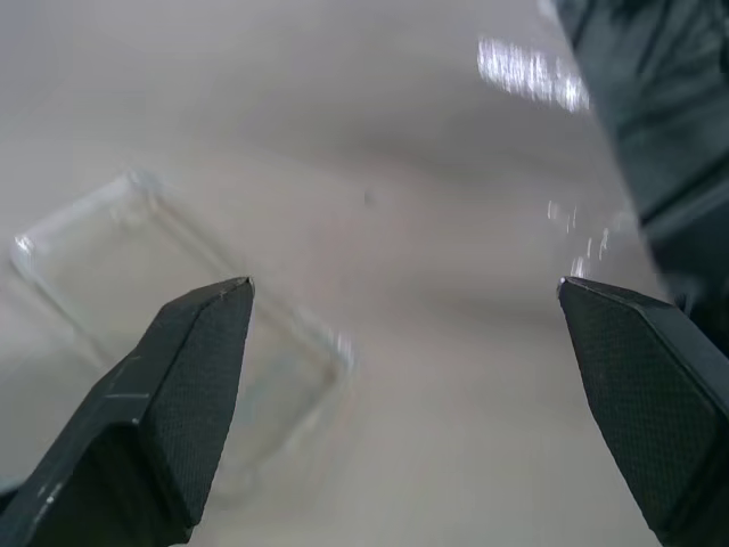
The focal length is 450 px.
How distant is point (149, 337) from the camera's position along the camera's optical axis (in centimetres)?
6.9

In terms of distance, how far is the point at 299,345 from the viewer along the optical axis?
168mm

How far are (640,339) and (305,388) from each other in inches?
4.48

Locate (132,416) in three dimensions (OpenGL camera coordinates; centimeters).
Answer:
(-3.0, -1.8, -5.7)

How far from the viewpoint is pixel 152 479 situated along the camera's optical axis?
0.201ft

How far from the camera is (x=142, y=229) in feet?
0.576

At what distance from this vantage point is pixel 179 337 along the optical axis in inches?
2.70

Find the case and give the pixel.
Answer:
(128, 264)

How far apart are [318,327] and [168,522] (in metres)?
0.109

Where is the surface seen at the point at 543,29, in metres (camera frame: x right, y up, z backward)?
(0.148, 0.204, -0.367)

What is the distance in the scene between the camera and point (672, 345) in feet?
0.220

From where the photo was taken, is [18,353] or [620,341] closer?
[620,341]

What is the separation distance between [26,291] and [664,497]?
18.3 centimetres

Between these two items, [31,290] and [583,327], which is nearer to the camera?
[583,327]

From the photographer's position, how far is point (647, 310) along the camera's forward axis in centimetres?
7.5

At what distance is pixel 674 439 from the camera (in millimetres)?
64

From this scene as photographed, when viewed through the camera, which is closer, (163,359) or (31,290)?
(163,359)

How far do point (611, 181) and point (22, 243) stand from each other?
308mm
